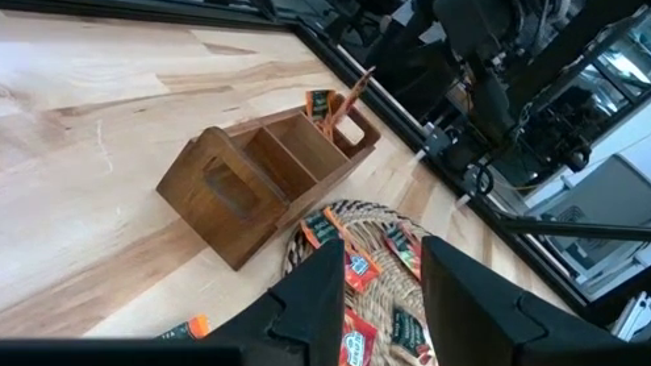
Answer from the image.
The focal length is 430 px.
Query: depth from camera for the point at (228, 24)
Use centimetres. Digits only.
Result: 57.9
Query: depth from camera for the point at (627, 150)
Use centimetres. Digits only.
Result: 275.2
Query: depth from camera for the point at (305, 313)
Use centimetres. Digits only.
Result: 6.7
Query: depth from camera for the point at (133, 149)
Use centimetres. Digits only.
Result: 30.4
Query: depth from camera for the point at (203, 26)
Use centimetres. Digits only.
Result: 52.2
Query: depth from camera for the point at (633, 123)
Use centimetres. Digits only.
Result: 269.4
